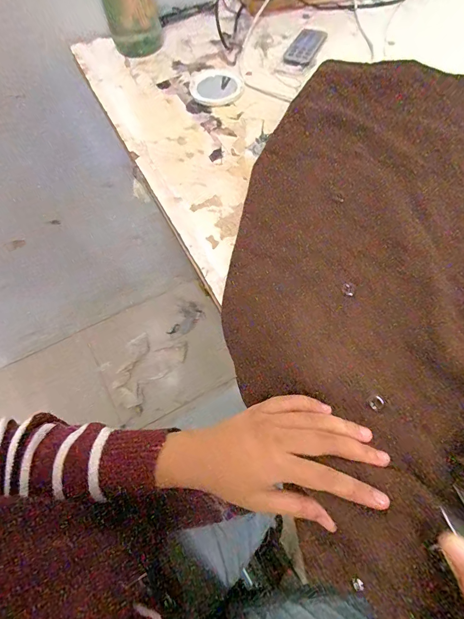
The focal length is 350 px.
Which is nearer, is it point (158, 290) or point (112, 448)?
point (112, 448)

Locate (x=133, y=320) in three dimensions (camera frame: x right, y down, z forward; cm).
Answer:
(-31.8, 3.5, 113.6)

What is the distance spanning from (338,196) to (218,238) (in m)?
0.132

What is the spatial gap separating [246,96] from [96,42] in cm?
27.4

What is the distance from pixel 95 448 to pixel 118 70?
1.726ft

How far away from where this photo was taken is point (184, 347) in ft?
3.672

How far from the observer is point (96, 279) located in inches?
41.41

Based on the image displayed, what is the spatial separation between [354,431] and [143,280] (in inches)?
36.84

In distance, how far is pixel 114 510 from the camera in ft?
1.044

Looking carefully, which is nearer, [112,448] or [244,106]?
[112,448]

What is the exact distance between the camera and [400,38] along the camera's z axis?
1.757ft

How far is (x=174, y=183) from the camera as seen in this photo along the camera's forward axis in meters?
0.417

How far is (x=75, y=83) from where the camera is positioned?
1.706 ft

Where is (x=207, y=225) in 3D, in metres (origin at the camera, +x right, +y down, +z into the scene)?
(-0.027, -0.092, 0.389)

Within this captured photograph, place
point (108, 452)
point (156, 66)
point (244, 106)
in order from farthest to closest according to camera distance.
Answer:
point (156, 66) → point (244, 106) → point (108, 452)

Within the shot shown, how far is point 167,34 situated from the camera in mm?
555

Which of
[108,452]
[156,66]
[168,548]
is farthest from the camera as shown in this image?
[156,66]

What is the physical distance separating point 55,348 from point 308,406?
103.6 cm

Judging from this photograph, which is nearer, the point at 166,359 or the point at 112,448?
the point at 112,448

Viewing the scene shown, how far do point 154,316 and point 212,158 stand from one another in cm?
77.1

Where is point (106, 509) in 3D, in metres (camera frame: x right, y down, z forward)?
(-0.112, 0.177, 0.314)

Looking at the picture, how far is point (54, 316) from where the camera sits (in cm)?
107.8

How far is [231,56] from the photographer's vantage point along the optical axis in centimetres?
52.1
